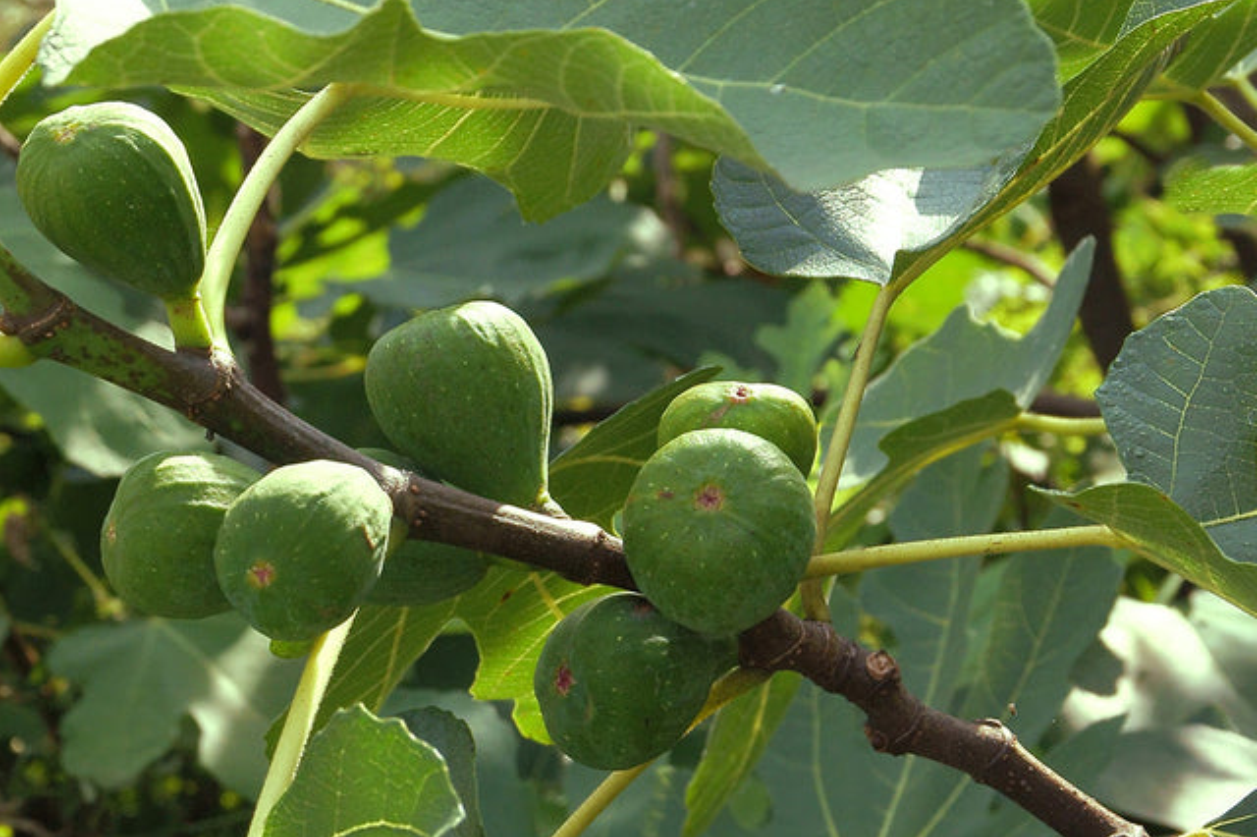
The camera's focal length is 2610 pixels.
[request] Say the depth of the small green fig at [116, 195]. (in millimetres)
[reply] It's roughly 517 mm from the lens.
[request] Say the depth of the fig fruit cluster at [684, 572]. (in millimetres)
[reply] It's roughly 502 mm from the lens.
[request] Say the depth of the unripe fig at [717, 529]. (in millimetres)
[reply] It's roughly 500 mm from the lens.
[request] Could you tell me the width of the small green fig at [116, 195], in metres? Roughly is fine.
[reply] roughly 0.03 m
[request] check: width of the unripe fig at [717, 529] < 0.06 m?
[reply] yep
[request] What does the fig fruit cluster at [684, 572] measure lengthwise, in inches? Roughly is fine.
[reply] I'd say 3 in.
